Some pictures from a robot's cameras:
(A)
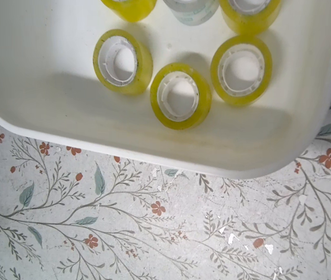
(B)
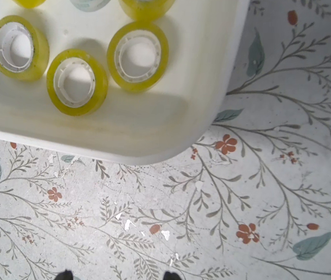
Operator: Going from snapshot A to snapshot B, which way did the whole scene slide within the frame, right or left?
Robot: left
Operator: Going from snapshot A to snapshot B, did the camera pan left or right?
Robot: right
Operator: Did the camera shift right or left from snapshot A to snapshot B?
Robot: right
